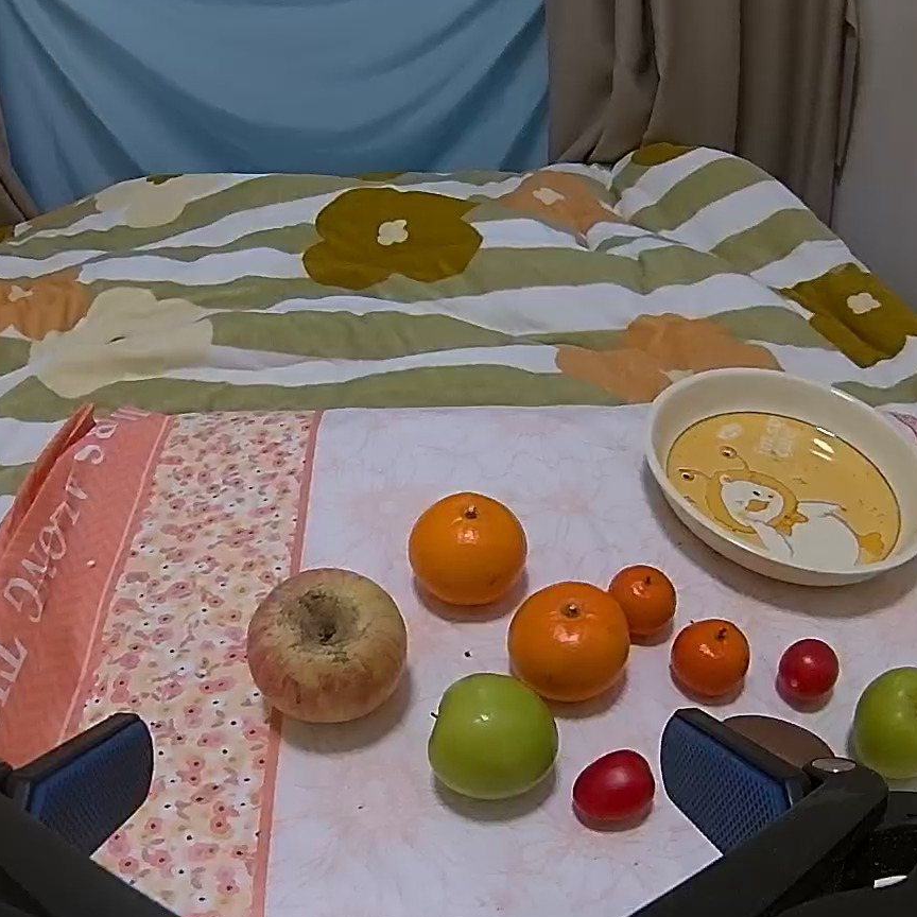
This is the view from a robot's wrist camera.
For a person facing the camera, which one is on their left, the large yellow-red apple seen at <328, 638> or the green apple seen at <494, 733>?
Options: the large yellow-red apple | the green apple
the green apple
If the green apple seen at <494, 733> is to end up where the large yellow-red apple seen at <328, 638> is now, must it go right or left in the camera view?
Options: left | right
left
